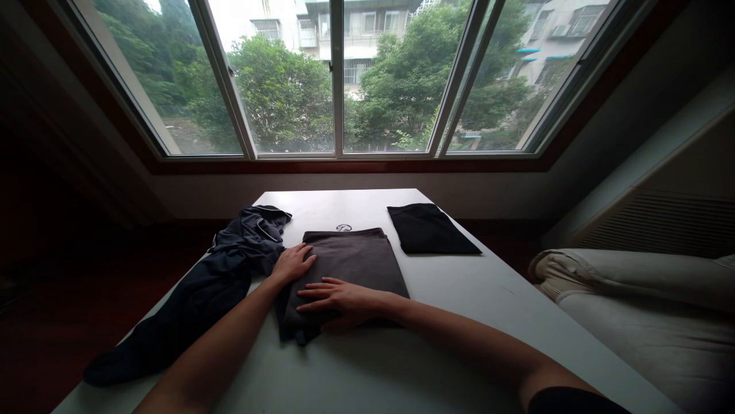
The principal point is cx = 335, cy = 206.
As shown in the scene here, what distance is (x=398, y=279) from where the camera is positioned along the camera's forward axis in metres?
0.46

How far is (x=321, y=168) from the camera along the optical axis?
1488 millimetres

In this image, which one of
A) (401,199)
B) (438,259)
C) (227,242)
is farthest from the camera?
(401,199)

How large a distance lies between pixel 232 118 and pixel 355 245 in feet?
4.55

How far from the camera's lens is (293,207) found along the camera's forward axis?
34.93 inches

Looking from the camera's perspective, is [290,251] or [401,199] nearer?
[290,251]

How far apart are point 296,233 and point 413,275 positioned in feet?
1.41

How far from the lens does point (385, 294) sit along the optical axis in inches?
14.11

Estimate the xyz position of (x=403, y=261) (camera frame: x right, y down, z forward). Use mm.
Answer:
(199, 216, 525)

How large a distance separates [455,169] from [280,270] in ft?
5.78

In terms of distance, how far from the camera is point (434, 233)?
24.57 inches

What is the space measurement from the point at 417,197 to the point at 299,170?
0.97 metres

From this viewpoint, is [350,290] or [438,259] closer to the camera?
[350,290]

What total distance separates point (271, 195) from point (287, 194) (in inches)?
3.67

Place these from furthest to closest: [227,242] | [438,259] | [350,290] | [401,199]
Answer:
1. [401,199]
2. [227,242]
3. [438,259]
4. [350,290]

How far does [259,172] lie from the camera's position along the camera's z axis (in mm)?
1556

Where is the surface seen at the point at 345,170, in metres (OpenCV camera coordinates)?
(0.086, -0.399, 1.528)

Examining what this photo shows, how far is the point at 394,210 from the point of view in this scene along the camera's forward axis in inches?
31.78

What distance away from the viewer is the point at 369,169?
1.55m

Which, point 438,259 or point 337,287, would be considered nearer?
point 337,287

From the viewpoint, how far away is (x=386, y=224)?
0.71 metres

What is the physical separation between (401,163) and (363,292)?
139.1cm

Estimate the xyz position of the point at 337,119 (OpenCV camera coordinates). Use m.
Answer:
(0.015, -0.788, 1.232)
